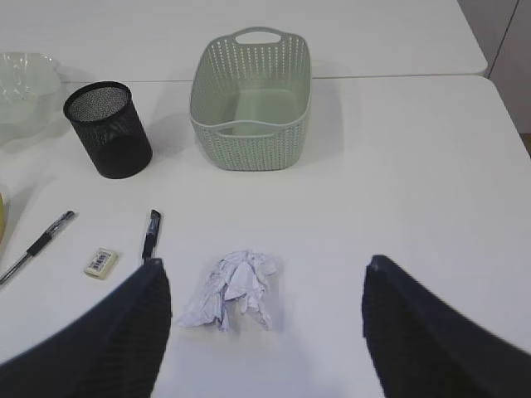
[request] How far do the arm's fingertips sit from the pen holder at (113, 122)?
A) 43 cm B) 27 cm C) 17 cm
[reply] A) 43 cm
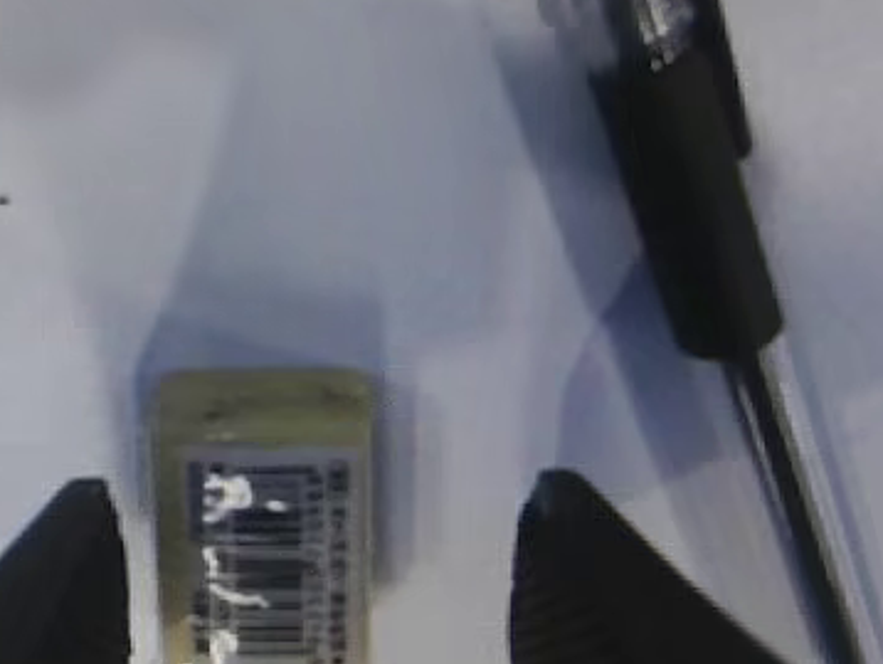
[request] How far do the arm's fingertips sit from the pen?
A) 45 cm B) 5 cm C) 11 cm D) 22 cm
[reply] B) 5 cm
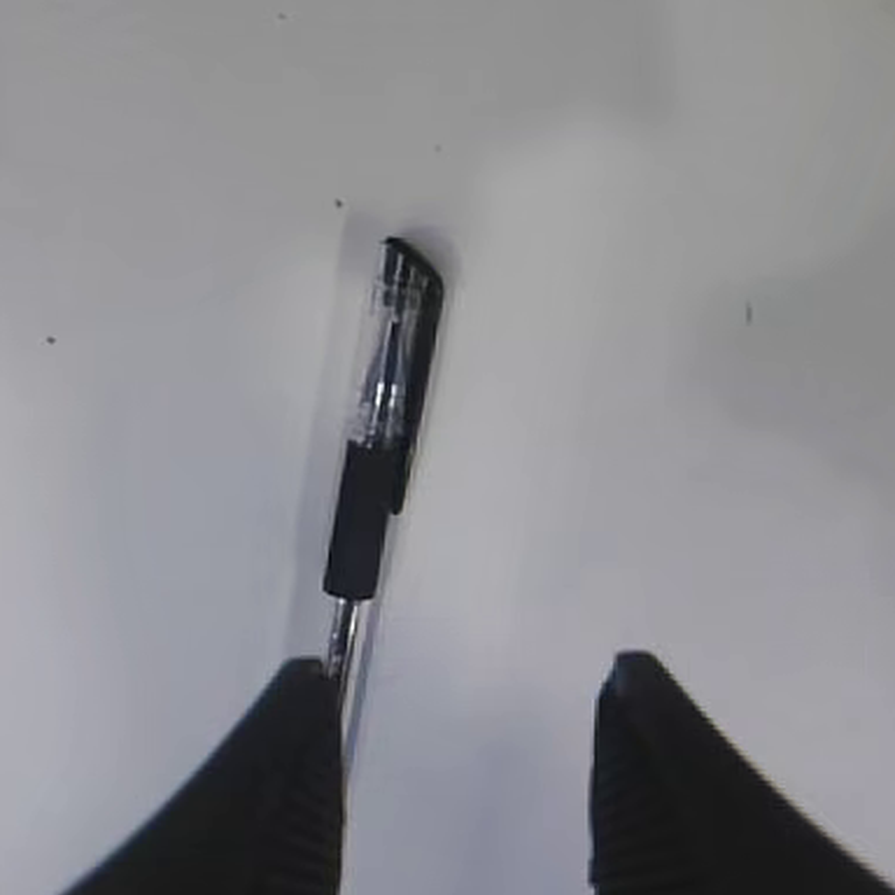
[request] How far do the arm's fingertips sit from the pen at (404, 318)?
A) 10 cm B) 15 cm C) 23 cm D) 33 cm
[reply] A) 10 cm
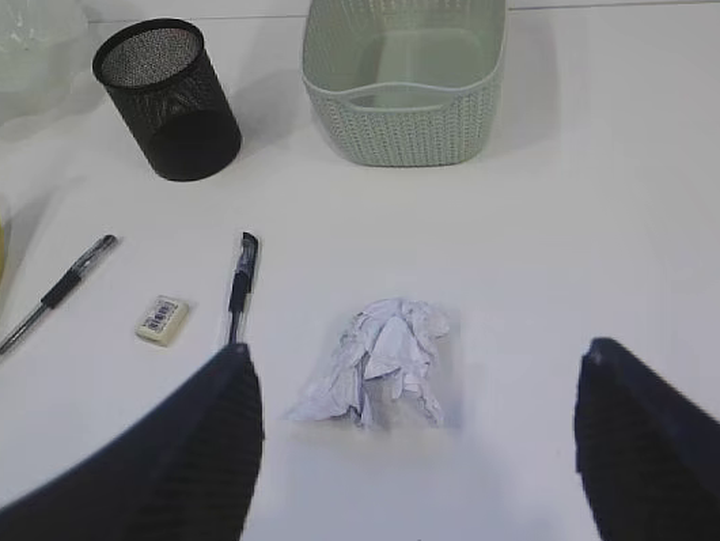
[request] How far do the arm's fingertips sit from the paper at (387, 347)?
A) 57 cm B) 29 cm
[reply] B) 29 cm
